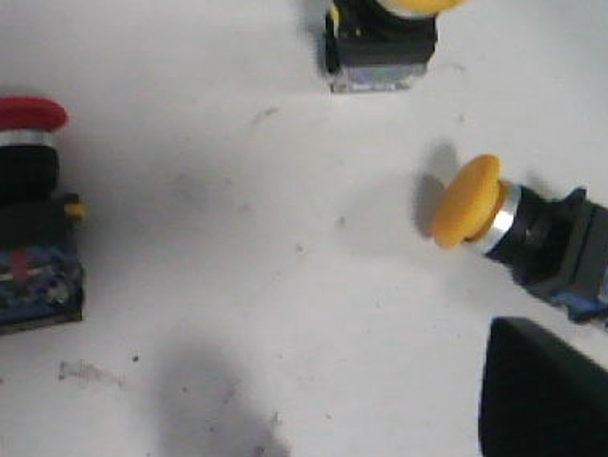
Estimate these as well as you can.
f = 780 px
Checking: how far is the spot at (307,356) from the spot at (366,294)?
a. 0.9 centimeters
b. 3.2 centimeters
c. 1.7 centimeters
b.
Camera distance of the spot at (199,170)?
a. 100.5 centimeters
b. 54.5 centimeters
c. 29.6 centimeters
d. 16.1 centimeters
c.
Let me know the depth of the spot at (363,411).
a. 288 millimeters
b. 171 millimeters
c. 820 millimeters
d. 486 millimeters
a.
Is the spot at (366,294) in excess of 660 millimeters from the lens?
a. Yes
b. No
b.
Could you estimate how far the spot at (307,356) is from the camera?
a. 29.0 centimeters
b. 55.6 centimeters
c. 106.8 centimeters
a.
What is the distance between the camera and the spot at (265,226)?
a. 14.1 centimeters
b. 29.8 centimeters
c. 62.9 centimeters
b.
